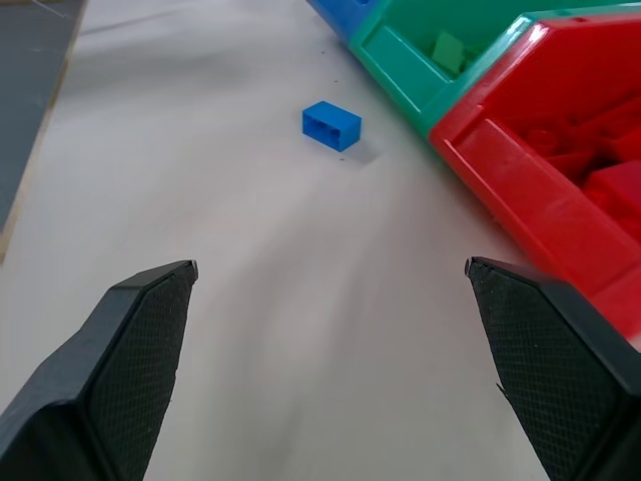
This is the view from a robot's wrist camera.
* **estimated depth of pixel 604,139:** 0.17 m
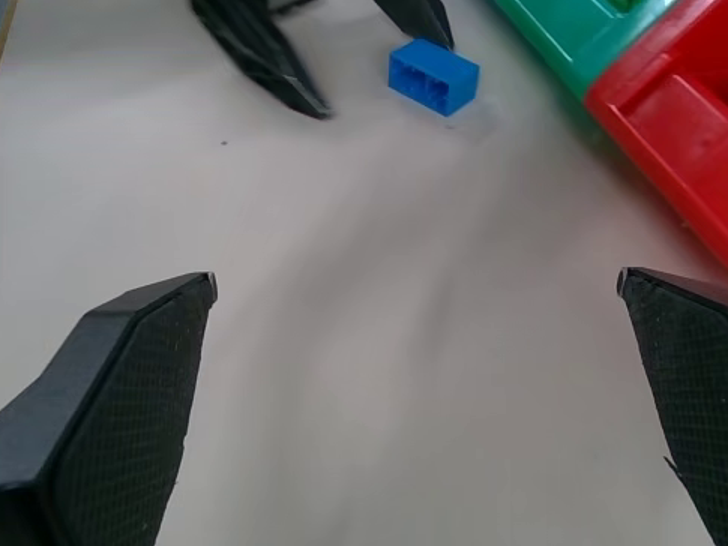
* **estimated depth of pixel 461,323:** 0.17 m
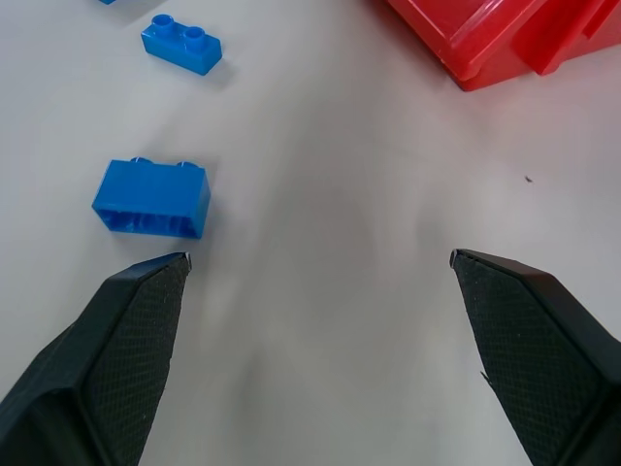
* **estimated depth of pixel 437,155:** 0.16 m
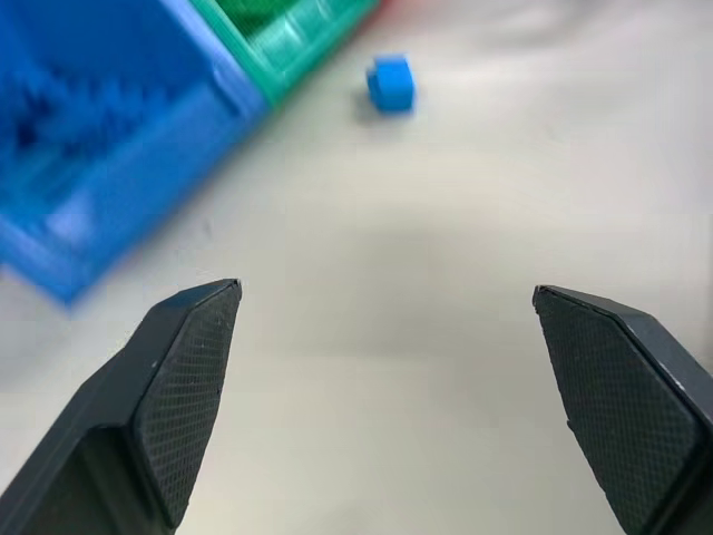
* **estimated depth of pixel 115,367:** 0.06 m
